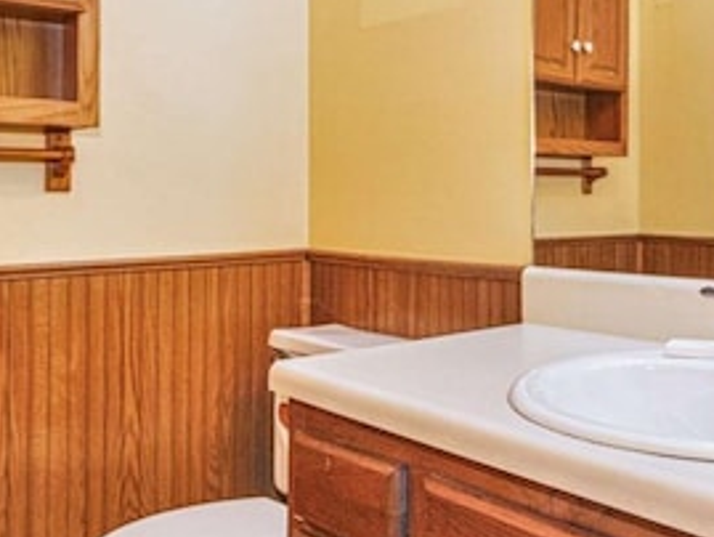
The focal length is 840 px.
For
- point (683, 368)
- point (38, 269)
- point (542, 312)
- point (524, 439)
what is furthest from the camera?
point (38, 269)

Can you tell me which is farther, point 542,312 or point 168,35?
point 168,35

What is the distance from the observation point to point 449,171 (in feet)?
5.80

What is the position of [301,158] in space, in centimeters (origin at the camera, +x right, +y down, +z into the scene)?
(-13, -29, 219)

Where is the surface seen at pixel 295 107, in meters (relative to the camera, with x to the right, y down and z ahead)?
(-0.15, -0.42, 2.17)

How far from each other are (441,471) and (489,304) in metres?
0.76

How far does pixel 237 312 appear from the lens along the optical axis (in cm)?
212

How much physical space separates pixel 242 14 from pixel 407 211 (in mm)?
653

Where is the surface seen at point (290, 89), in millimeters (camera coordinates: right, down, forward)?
(-161, -461, 2155)

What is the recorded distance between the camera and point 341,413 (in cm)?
112

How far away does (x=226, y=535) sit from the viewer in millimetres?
1676

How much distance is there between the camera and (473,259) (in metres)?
1.72

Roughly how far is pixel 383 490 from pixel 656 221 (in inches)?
27.1

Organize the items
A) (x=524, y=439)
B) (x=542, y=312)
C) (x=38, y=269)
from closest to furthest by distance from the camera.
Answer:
(x=524, y=439) < (x=542, y=312) < (x=38, y=269)

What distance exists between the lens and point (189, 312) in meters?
2.05

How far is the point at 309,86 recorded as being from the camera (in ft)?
7.12

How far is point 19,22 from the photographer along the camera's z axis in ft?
5.98

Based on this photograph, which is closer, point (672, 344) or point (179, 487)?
point (672, 344)

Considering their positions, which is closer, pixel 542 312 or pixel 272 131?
pixel 542 312

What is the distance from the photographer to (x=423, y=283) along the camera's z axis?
185 centimetres

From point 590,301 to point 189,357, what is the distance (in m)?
1.02

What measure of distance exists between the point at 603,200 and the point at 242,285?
0.97 m

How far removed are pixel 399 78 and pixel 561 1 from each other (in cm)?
47
